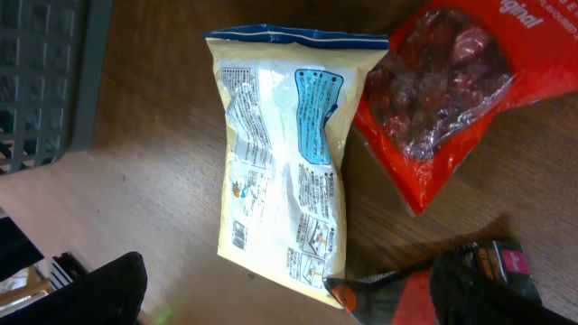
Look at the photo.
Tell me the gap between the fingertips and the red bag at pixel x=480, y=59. 0.14 m
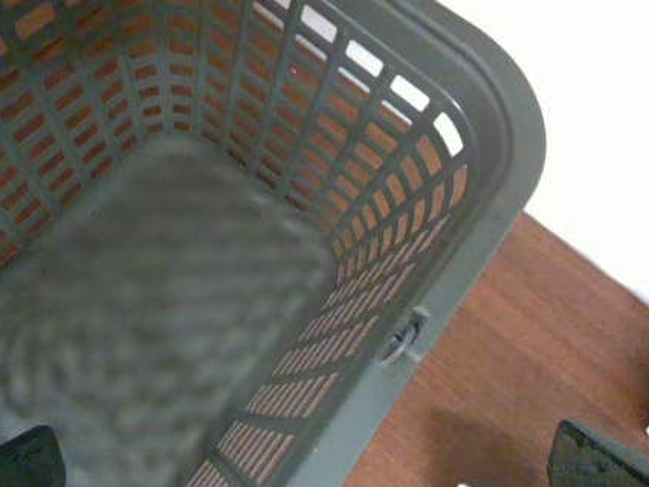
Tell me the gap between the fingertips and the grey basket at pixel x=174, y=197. 0.42 m
